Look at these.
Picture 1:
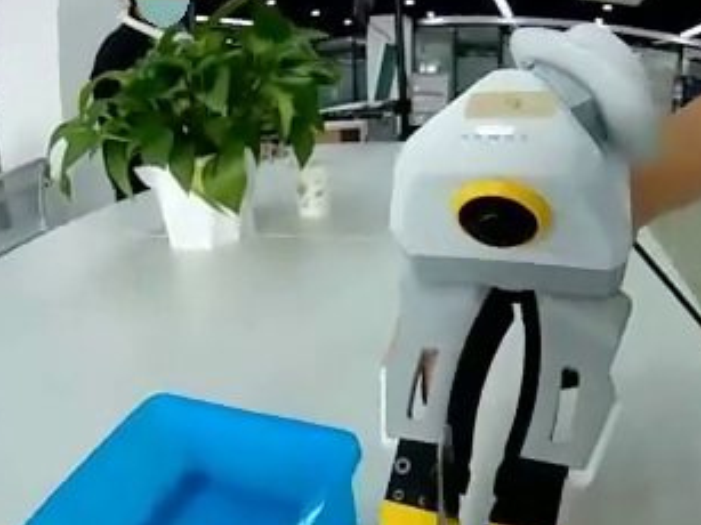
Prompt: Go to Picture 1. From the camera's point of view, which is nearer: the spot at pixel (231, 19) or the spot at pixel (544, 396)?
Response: spot at pixel (544, 396)

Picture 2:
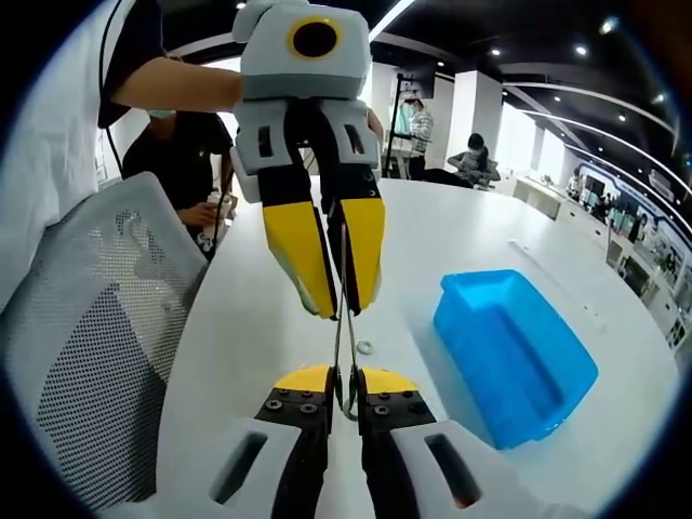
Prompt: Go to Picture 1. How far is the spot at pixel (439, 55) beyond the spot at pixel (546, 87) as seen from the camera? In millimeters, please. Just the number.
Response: 5201

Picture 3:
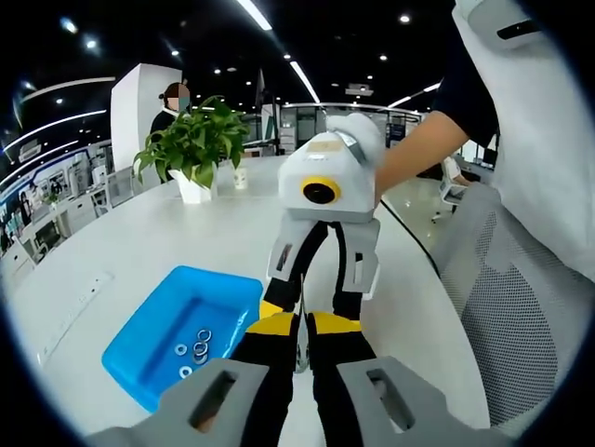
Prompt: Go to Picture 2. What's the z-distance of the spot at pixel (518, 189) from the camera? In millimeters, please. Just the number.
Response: 2288

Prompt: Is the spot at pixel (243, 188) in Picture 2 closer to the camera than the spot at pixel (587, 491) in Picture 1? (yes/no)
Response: yes

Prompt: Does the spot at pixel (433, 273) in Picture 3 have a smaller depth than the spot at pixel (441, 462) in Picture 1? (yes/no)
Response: no

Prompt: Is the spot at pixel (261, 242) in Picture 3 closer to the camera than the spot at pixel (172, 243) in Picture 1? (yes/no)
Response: yes

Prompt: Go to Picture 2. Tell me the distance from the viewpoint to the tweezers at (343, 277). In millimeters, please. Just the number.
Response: 90

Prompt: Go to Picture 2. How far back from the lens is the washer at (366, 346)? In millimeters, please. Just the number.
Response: 193

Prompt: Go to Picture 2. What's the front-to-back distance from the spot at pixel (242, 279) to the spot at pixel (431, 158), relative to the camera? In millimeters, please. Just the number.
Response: 3492

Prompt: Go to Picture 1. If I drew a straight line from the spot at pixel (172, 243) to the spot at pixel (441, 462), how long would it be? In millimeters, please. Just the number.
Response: 625

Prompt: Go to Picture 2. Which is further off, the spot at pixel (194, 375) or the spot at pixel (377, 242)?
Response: spot at pixel (194, 375)

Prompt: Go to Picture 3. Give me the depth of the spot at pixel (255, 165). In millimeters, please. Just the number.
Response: 1278

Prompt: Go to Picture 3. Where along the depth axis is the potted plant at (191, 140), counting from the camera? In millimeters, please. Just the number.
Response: 438

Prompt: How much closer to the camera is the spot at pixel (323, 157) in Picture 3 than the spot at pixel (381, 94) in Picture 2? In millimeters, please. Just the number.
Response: 2973

